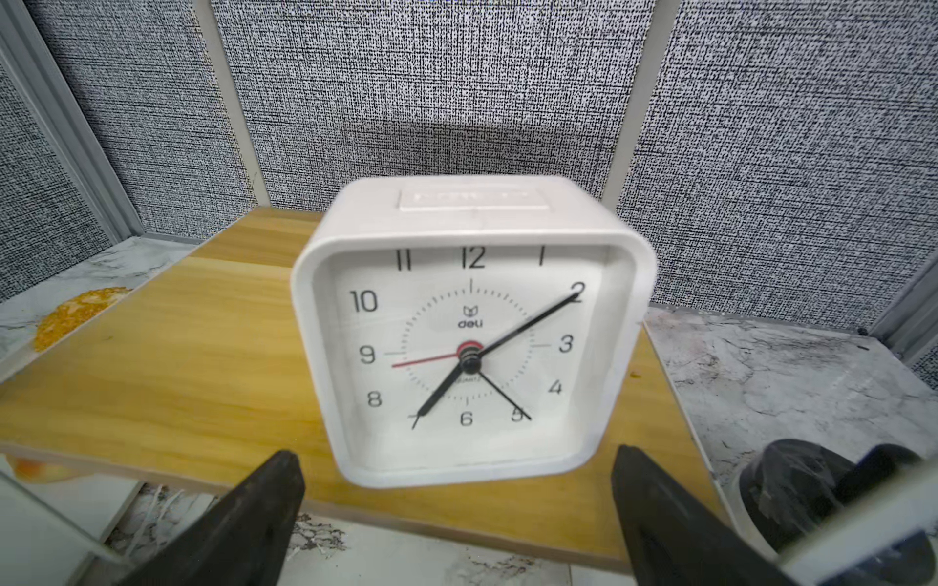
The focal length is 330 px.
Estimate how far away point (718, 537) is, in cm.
6.3
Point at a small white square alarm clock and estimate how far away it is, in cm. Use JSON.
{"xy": [472, 330], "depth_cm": 9.8}
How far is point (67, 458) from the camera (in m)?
0.123
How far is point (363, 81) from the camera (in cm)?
42.3
